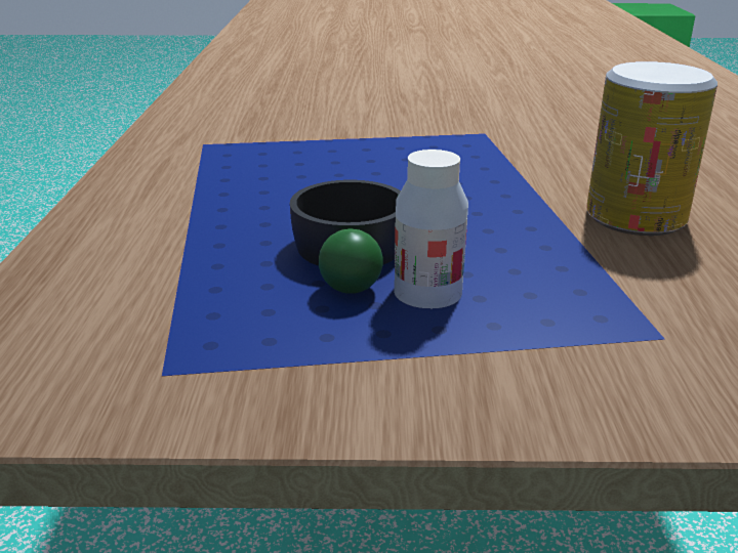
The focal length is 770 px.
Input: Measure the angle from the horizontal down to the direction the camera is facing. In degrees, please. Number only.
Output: 28
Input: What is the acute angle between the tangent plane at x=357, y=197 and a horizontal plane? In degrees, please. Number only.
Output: 87
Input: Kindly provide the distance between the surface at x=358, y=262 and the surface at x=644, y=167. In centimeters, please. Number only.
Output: 22
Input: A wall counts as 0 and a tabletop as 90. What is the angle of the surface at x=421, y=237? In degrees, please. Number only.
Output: 0
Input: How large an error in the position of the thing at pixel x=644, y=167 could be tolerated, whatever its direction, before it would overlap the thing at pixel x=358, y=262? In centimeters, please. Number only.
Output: 19
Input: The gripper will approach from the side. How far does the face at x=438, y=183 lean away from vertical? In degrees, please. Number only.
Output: 1
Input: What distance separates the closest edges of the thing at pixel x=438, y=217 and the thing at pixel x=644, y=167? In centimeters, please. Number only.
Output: 15
